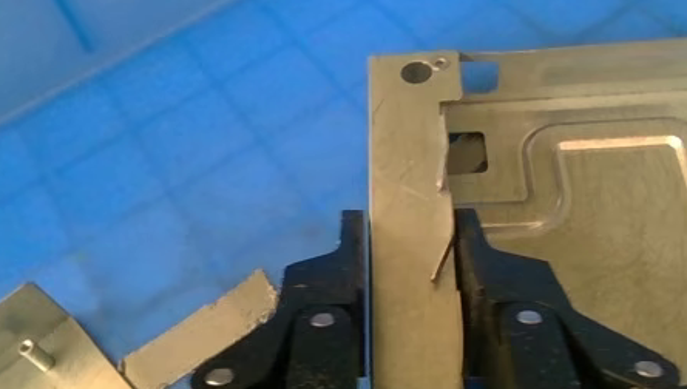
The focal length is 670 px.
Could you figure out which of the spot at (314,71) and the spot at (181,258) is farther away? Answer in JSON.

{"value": "spot at (314,71)"}

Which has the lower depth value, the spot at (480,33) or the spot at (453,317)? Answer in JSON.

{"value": "spot at (453,317)"}

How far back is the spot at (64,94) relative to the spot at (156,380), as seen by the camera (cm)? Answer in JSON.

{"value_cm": 8.6}

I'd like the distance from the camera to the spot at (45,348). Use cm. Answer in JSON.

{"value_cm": 24.6}

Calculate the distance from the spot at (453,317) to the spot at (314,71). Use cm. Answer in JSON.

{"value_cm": 17.9}

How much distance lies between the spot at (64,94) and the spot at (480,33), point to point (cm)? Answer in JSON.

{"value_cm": 19.6}

